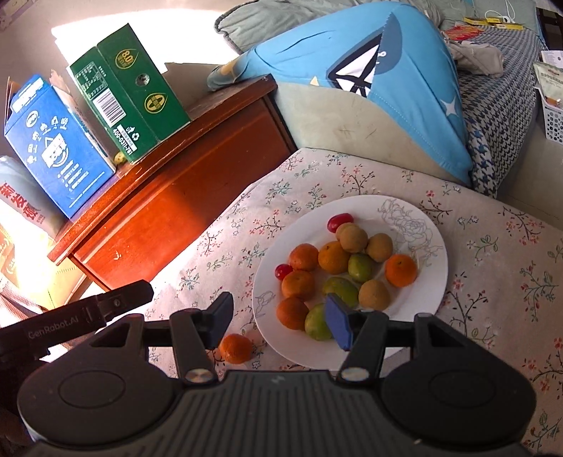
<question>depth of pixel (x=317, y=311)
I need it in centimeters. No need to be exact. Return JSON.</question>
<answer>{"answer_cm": 21}</answer>
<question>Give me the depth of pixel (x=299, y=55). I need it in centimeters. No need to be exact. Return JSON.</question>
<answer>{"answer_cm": 32}</answer>
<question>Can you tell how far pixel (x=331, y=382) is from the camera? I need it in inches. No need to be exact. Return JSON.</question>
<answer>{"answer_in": 2}</answer>
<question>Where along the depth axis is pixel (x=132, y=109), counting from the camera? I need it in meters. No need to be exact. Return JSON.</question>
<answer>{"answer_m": 0.31}</answer>
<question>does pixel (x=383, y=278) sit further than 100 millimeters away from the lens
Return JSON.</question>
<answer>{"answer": true}</answer>
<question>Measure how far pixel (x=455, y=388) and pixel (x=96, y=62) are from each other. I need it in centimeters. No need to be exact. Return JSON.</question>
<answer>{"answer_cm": 46}</answer>
